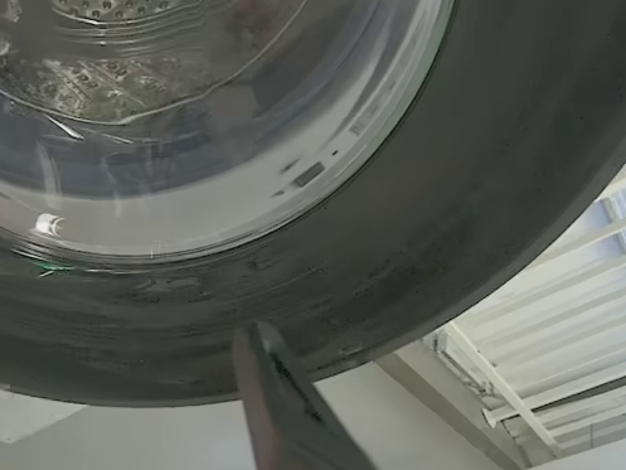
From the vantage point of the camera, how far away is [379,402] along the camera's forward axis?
62.50 inches

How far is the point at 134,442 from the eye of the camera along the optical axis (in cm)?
77.1

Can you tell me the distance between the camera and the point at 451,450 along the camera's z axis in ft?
6.191

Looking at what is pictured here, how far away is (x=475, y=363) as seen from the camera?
76.21 inches

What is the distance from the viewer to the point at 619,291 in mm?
1818

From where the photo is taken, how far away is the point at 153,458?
0.787 meters

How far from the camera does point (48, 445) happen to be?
636 millimetres

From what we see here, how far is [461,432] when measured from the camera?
6.575 ft

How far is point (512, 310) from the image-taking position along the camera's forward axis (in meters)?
1.816
